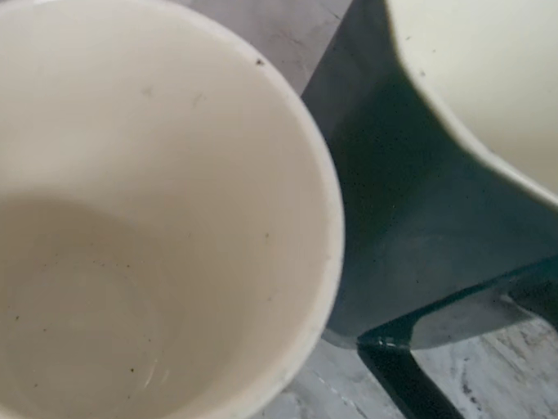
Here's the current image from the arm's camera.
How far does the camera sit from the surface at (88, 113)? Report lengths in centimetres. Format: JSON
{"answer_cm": 12.0}
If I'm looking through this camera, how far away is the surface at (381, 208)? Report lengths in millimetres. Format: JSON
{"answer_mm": 128}
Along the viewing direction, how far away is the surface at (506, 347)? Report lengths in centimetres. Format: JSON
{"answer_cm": 23.6}
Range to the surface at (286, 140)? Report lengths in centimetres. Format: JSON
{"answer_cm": 10.8}
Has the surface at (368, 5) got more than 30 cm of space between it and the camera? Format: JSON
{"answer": false}
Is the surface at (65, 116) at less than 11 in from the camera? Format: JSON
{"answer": true}
